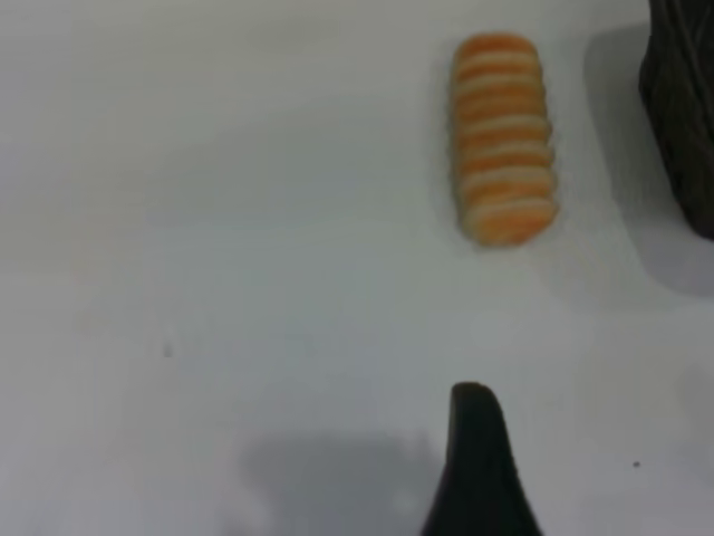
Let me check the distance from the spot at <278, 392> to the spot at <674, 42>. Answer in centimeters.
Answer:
approx 30.7 cm
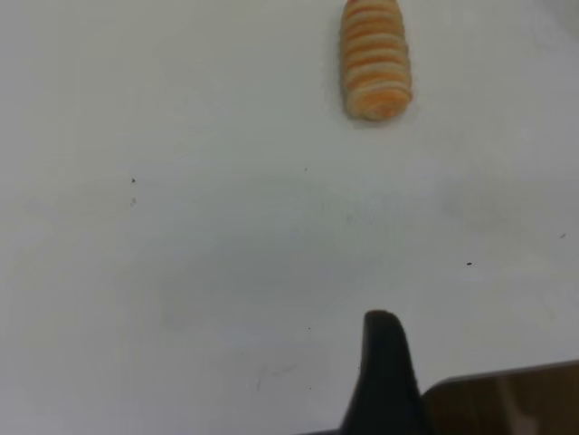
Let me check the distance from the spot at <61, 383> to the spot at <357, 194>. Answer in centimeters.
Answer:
approx 27.9 cm
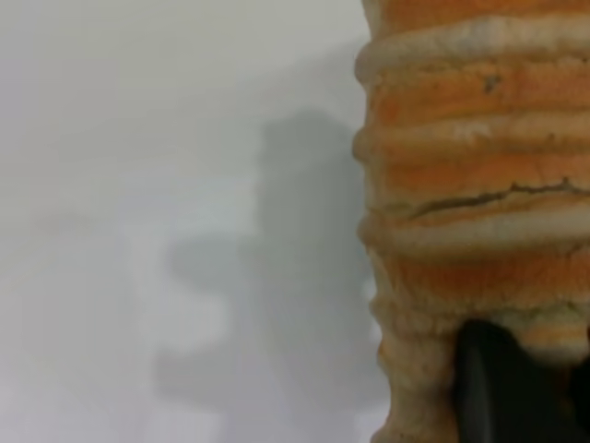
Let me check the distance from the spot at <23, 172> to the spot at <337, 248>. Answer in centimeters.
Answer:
approx 18.4 cm
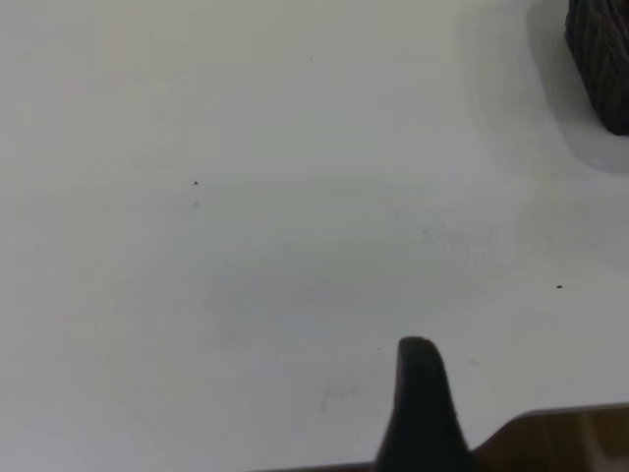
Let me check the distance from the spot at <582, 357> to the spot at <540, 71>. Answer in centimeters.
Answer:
approx 26.6 cm
